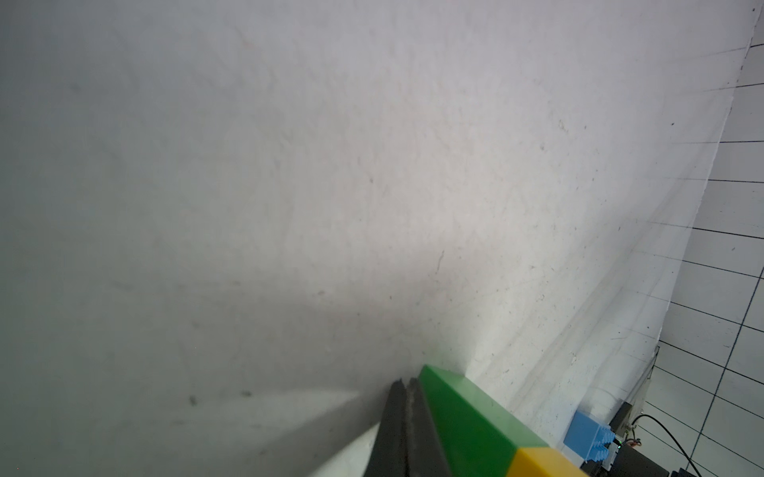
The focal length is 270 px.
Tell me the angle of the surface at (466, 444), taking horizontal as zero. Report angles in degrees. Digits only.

76

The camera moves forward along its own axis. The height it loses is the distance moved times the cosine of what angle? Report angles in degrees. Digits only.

36

